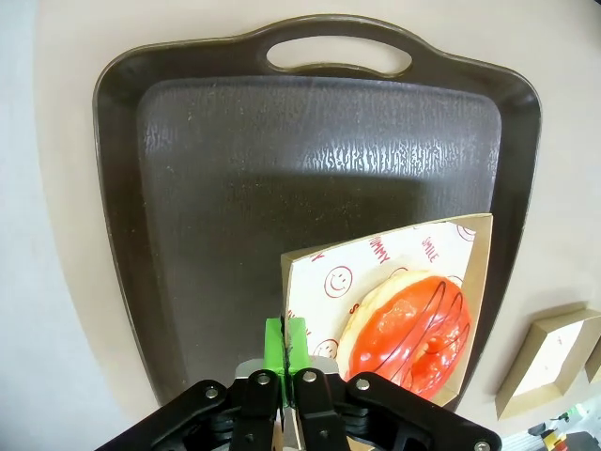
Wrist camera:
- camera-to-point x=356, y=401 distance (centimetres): 9
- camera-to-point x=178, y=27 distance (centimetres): 18
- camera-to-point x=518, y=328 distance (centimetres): 30
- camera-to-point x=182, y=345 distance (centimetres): 27
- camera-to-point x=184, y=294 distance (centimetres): 25
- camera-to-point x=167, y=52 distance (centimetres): 17
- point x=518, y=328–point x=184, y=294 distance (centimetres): 34
